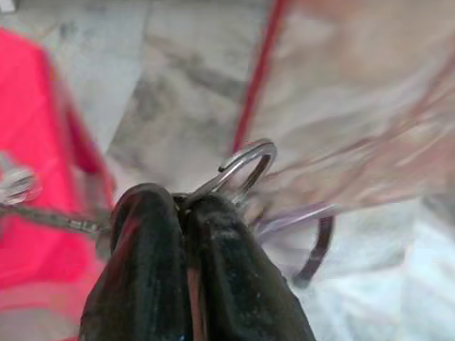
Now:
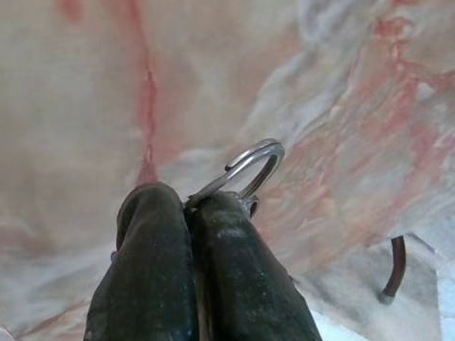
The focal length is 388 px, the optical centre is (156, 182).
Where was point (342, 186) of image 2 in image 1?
out of view
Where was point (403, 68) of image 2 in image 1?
out of view
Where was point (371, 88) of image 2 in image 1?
out of view
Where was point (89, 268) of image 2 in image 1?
[371, 122]
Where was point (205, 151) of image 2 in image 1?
out of view
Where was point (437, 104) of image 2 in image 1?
out of view
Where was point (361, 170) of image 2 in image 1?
out of view
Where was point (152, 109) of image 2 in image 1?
out of view
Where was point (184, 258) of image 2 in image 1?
on the gripper
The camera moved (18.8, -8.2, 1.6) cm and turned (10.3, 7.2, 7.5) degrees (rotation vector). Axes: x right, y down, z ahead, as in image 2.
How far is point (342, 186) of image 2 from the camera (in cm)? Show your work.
Same point in image 1: out of view, so can't triangulate
Depth ~ 41.0 cm
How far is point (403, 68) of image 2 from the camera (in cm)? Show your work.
Same point in image 1: out of view, so can't triangulate
Depth ~ 28.2 cm
